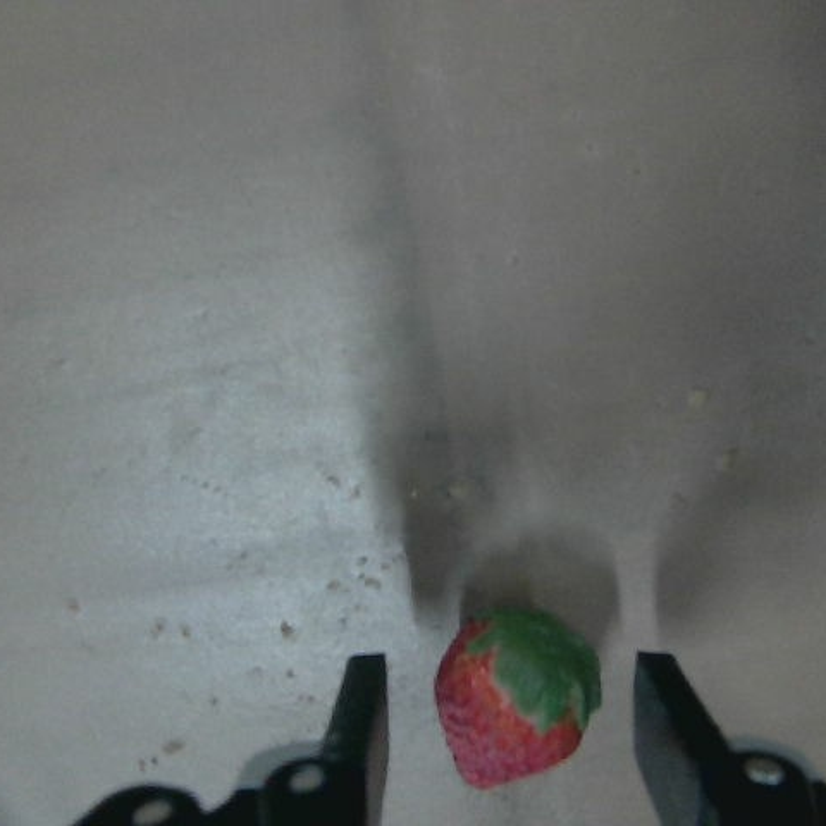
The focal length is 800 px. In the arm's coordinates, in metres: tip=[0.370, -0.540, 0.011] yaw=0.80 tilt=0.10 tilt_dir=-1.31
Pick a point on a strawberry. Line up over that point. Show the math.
Strawberry: pixel (518, 678)
Where the gripper would land: (510, 703)
Gap right in the image ≈ 0.002 m
Gap up in the image ≈ 0.010 m
Image right, in the arm's axes = (cos(yaw), sin(yaw)) = (cos(0.80), sin(0.80)) = (0.697, 0.717)
Image up, in the arm's axes = (-sin(yaw), cos(yaw)) = (-0.717, 0.697)
Move = gap right · image right + gap up · image up = 0.002 · (0.697, 0.717) + 0.010 · (-0.717, 0.697) = (-0.006, 0.008) m
New position = tip + move = (0.370, -0.540) + (-0.006, 0.008) = (0.364, -0.532) m
Length of the move = √((-0.006)² + 0.008²) = 0.010 m
Lined up to begin with (within 0.02 m)? 0.010 < 0.02, so yes
